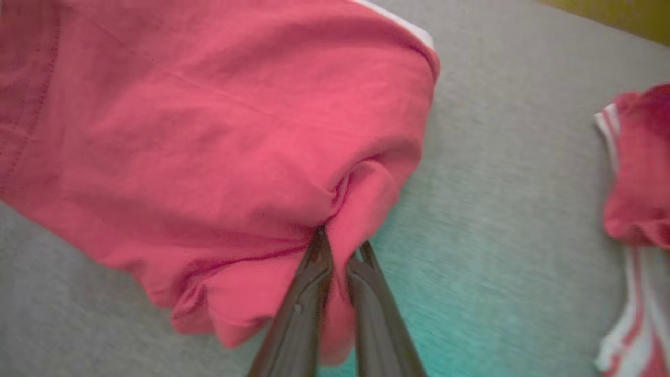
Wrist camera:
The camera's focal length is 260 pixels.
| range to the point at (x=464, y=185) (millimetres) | 140 |
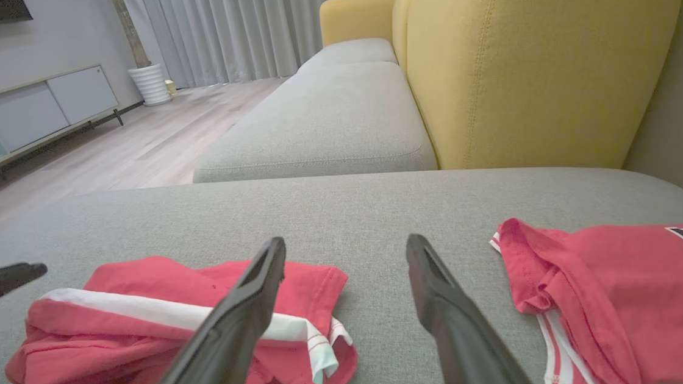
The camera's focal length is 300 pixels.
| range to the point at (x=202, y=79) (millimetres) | 3868 |
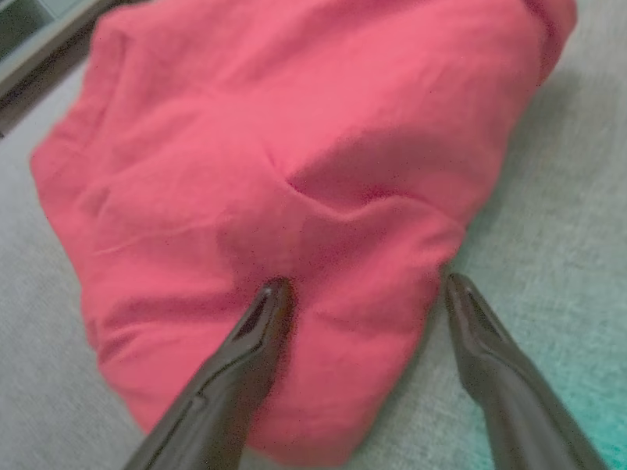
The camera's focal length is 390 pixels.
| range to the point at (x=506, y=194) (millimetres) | 118 |
